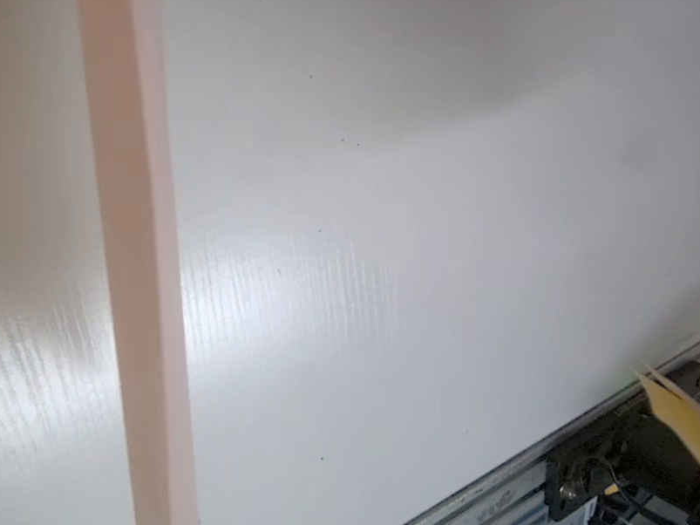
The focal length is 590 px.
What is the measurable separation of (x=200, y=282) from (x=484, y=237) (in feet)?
0.670

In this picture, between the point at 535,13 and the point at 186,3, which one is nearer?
the point at 186,3

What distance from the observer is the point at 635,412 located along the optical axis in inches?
23.49

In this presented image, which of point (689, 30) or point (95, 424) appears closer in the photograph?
point (95, 424)

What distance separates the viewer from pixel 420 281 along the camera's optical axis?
1.293 feet

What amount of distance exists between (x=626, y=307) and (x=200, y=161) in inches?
15.86

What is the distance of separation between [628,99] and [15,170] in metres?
0.411

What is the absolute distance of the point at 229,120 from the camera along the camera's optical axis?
10.94 inches

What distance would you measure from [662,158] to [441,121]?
0.229 meters

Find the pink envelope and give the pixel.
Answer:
[134, 211]

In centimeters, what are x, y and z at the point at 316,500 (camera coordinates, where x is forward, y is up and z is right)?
(39.0, -14.5, -2.4)

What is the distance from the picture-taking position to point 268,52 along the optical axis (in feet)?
0.928

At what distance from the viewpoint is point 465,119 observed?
0.380 metres

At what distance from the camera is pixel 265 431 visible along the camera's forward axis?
1.134 ft

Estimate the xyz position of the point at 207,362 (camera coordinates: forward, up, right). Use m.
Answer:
(0.306, -0.050, -0.077)

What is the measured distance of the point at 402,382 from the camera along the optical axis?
1.348 feet

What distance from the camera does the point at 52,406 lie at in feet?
0.832

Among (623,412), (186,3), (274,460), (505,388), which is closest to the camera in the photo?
(186,3)
